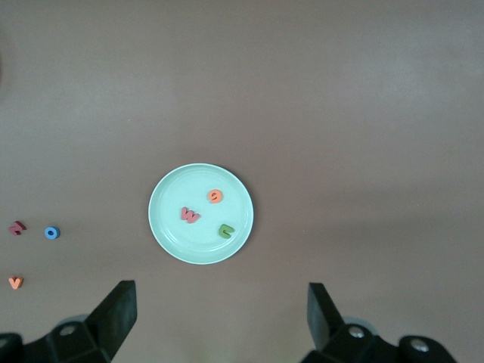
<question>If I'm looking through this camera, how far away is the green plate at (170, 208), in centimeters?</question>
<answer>The green plate at (170, 208) sits about 57.2 cm away.</answer>
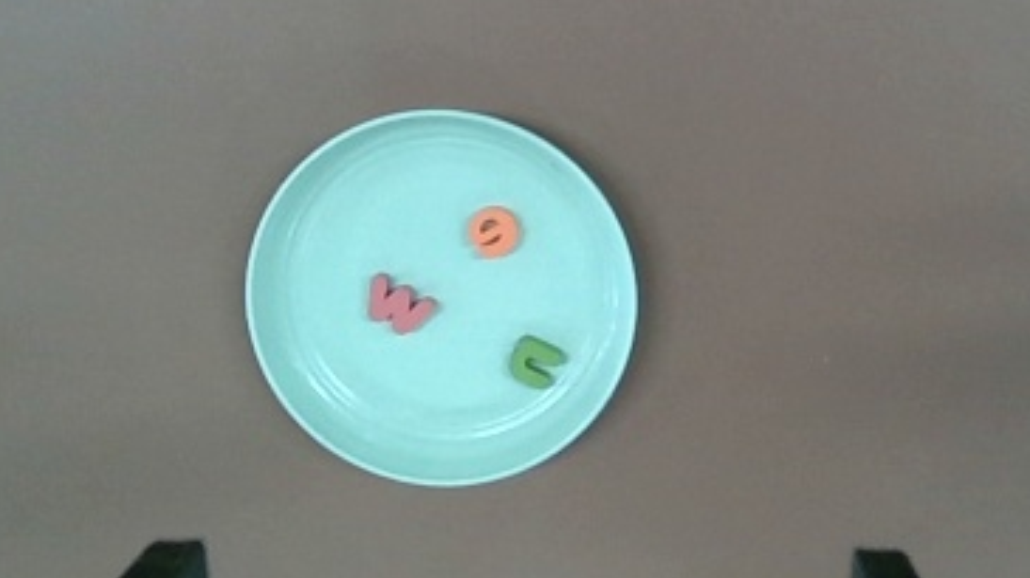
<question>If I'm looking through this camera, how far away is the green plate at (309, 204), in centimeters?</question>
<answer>The green plate at (309, 204) sits about 56.0 cm away.</answer>
